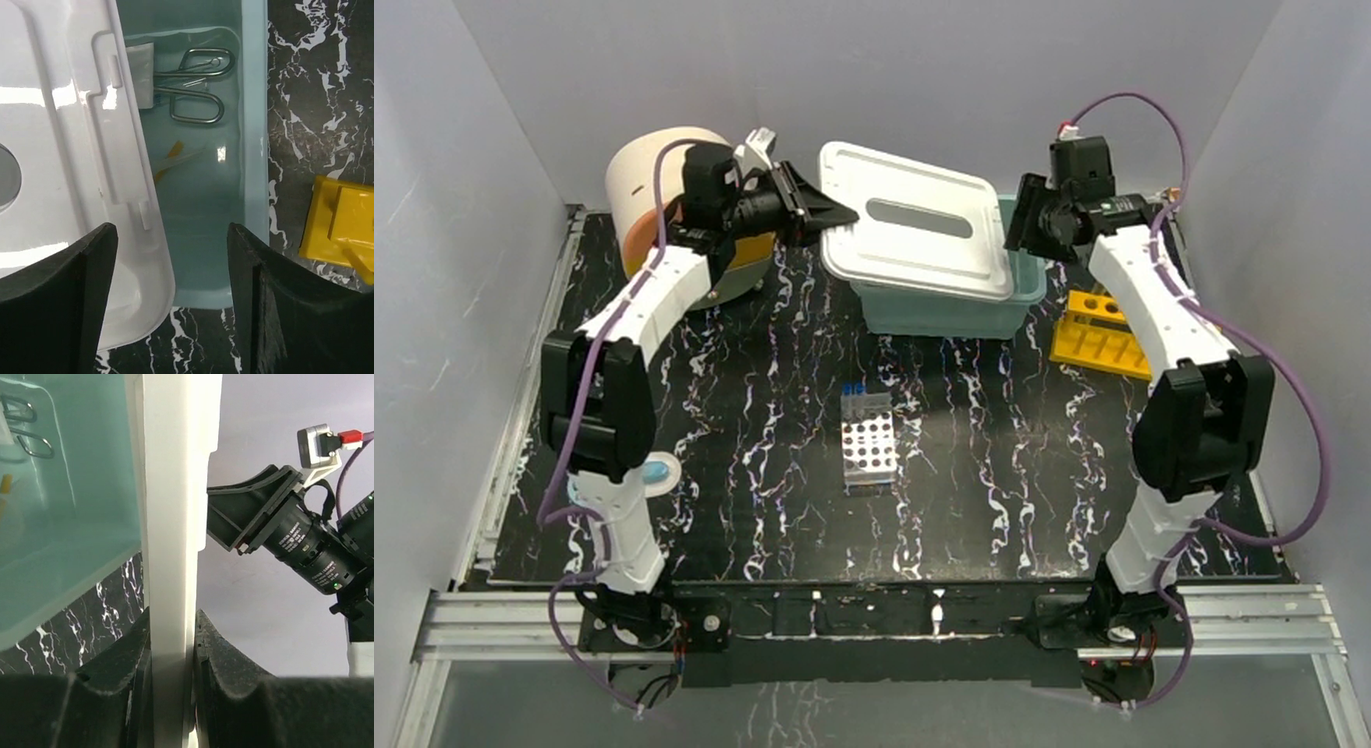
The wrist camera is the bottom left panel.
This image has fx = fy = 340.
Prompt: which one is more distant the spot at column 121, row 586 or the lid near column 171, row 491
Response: The spot at column 121, row 586

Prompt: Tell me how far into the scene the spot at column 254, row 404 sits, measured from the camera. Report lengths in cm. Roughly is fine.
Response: 66 cm

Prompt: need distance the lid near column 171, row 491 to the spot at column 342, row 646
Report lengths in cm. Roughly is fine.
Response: 86 cm

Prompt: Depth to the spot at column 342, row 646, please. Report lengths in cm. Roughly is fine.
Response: 81 cm

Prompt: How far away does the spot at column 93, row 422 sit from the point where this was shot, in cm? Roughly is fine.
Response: 40 cm

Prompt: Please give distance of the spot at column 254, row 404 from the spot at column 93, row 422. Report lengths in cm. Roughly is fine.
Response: 38 cm

